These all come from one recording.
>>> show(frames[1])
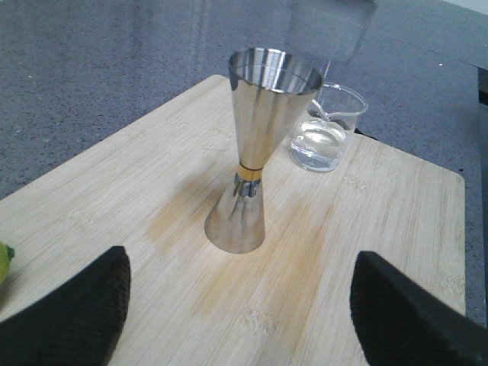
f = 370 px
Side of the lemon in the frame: left.
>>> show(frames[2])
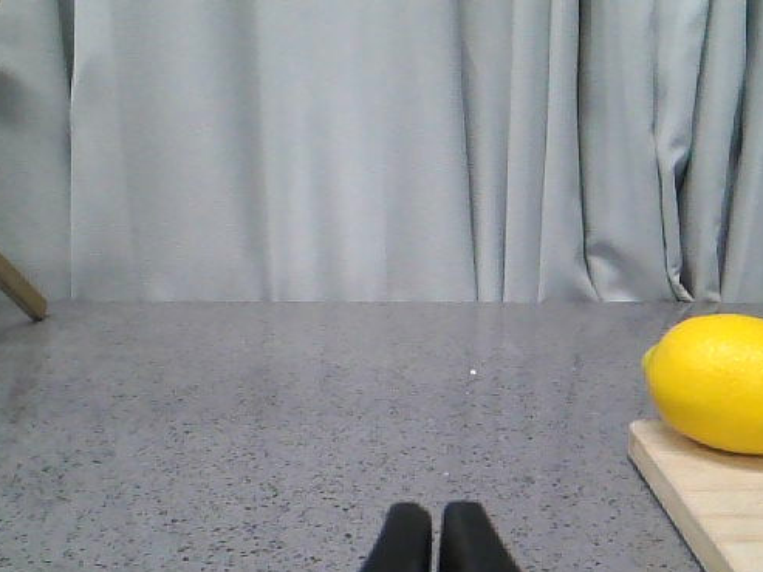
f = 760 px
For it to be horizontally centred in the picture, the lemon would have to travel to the left.
